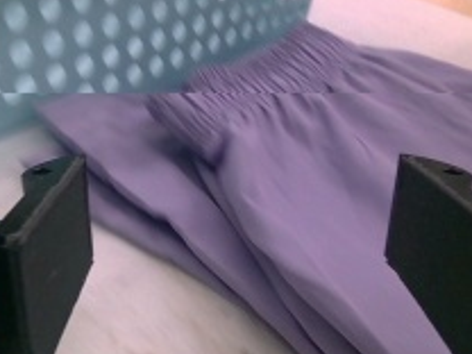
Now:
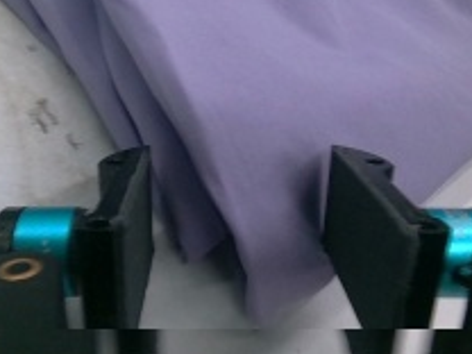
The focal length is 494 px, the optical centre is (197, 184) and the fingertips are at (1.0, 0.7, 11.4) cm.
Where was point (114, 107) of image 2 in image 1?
[304, 342]
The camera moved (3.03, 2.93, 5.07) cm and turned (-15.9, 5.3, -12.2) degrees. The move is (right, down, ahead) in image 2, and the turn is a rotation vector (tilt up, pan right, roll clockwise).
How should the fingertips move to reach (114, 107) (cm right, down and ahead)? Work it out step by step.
In image 1: (304, 342)
Lens distortion: small
Without the rotation = (304, 342) rotated by (15.9, -5.3, 12.2) degrees = (234, 213)
Parallax in x = 234 - 114 = 120 px
Pixels from centre = 234 - 197 = 37 px
Depth = (focal length · move right - pixels from centre · move ahead) / parallax = (494 · 3.03 - 37 · 5.07) / 120 = (1496.82 - 187.59) / 120 = 1309.23 / 120 = 10.9 cm
Right of the camera = (x - centre x) · depth / focal length = (114 - 197) · 10.9 / 494 = -1.8 cm
Down from the camera = (y - centre y) · depth / focal length = (107 - 184) · 10.9 / 494 = -1.7 cm
Offset = (right, down, depth) - fingertips = (-1.8, -1.7, 10.9) - (1.0, 0.7, 11.4) = (-2.8, -2.4, -0.5) cm
Would the fingertips close on that exact spot? no
